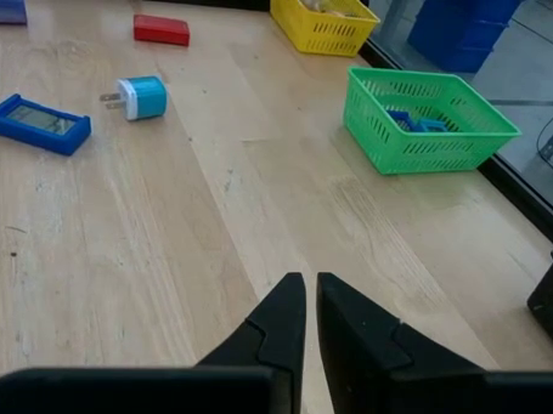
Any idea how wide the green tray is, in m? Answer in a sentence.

The width of the green tray is 0.170m.

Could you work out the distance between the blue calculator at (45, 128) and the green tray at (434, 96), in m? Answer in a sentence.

The 3D distance between the blue calculator at (45, 128) and the green tray at (434, 96) comes to 0.395m.

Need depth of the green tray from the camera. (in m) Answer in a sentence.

The green tray is at a depth of 0.449m.

